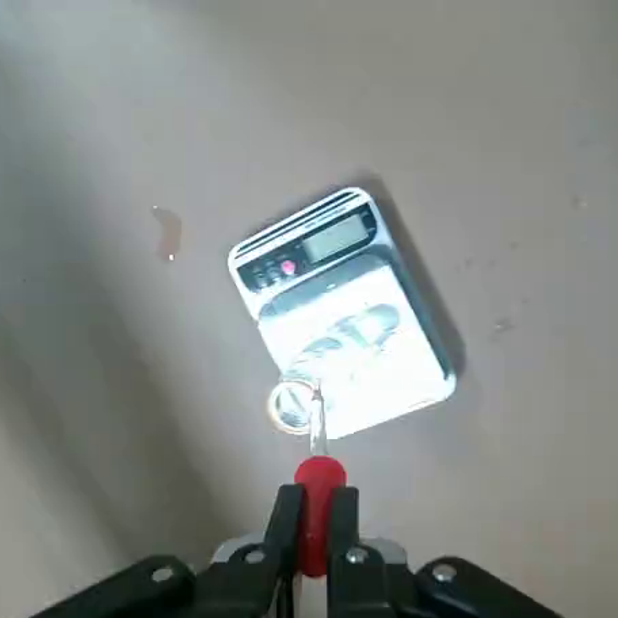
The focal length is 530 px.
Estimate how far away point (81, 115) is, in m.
0.501
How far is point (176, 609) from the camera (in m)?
0.100
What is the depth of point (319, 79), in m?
0.442
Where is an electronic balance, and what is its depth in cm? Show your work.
Pixel: (325, 285)
Opposite edges: (290, 216), (374, 423)
Apparent size = sqrt((374 - 290)^2 + (423 - 216)^2) = 223 px
Actual size: about 20.5 cm
Distance from the camera = focal length * actual size / apparent size = 530 * 20.5 / 223 = 48.7 cm
